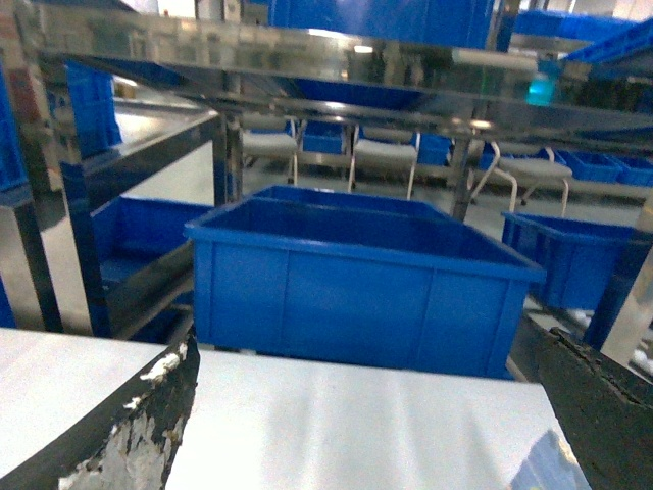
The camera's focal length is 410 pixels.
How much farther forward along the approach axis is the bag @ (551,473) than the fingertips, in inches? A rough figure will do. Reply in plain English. The along-axis distance from the fingertips to the bag @ (551,473) works out to 2 in.
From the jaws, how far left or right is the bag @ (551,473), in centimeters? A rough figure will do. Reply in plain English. To be in line with the bag @ (551,473), the fingertips should slide 11 cm to the right.
